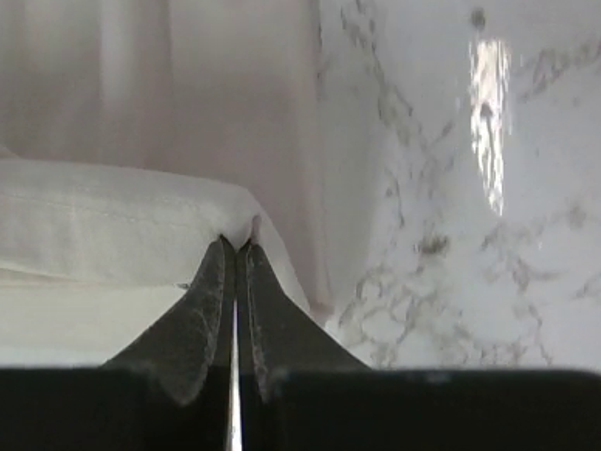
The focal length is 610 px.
Operator: How far would I have to move to get from the surface at column 343, row 222 to the surface at column 409, row 220 in a straight line?
Robot: 25 millimetres.
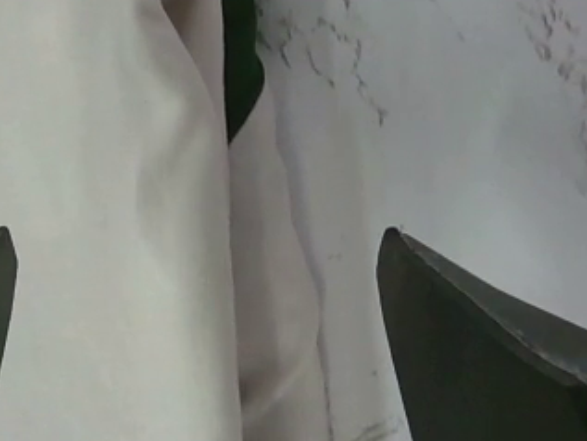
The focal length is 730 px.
Operator: How far would I have to move to get from the surface at column 456, row 147 to the surface at column 395, row 252 in a straight line?
Robot: 56 millimetres.
